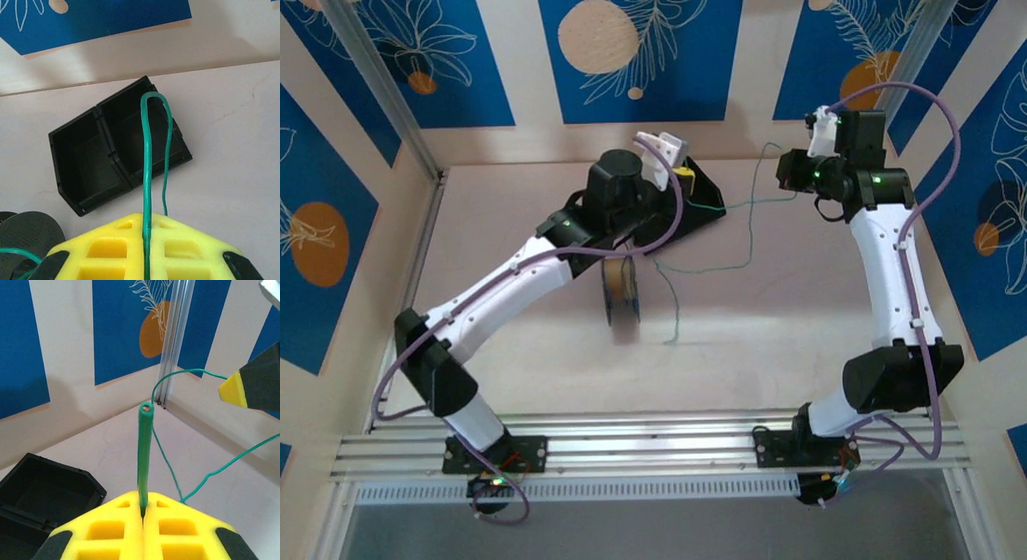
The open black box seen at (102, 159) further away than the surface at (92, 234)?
yes
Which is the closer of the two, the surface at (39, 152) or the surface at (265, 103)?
surface at (265, 103)
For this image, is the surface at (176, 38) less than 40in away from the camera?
yes
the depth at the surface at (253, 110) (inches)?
17.2
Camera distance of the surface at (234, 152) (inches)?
16.5
